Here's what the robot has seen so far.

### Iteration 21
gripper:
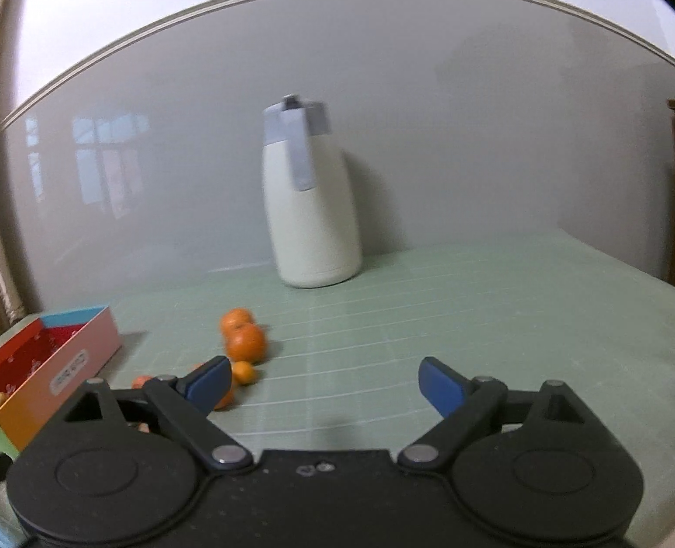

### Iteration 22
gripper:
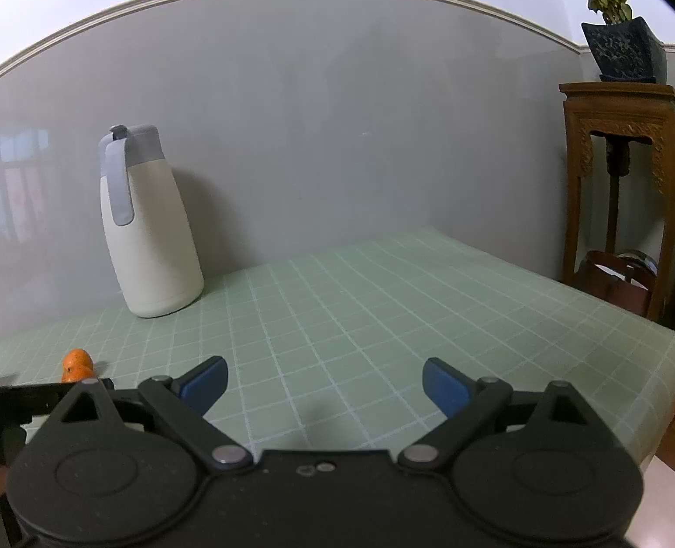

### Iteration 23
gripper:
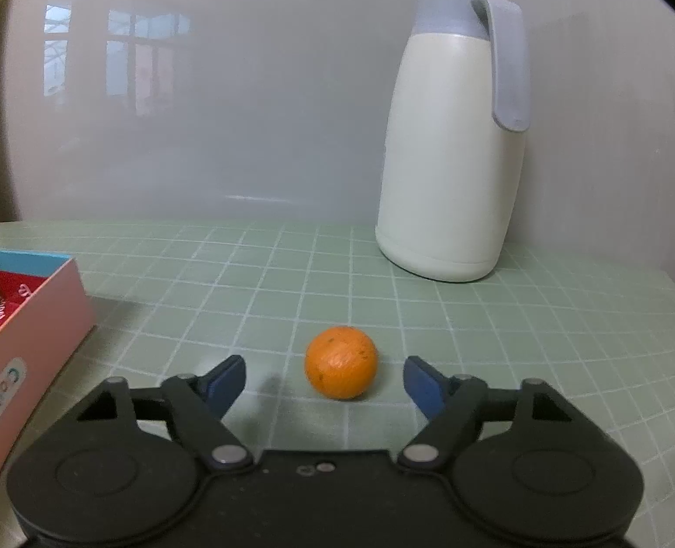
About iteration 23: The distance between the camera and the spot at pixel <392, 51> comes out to 28.7cm.
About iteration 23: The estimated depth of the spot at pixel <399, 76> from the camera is 23.4cm.
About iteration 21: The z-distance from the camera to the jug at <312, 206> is 41.4cm.
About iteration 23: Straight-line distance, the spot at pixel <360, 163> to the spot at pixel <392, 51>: 13.8cm.
